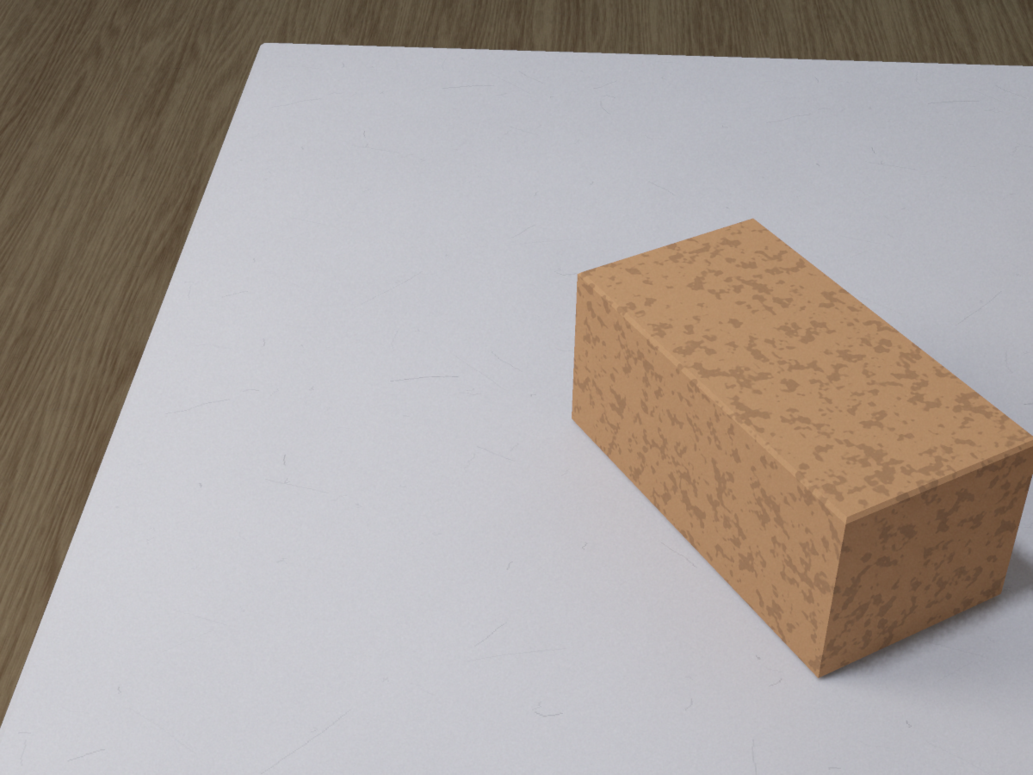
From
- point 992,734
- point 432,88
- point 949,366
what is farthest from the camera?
point 432,88

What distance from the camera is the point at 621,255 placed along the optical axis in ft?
1.485

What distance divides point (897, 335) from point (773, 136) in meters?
0.170

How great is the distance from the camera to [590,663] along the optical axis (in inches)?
13.11

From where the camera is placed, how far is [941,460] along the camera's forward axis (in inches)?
12.50

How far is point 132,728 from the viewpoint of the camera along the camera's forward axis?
31.8 centimetres

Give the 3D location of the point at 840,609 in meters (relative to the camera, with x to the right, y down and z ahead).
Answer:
(0.063, 0.043, 0.319)

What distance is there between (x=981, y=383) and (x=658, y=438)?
99 mm

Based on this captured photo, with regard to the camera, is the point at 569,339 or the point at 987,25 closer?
the point at 569,339

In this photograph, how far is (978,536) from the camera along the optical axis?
33.1 centimetres

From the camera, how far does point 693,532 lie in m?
0.357

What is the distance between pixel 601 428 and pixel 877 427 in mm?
76

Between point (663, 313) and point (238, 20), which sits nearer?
point (663, 313)

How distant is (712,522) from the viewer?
0.348 meters

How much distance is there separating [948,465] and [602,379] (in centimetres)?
8.7

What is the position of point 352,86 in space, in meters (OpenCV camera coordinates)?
(-0.053, -0.097, 0.530)

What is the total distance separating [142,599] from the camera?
34.6 cm
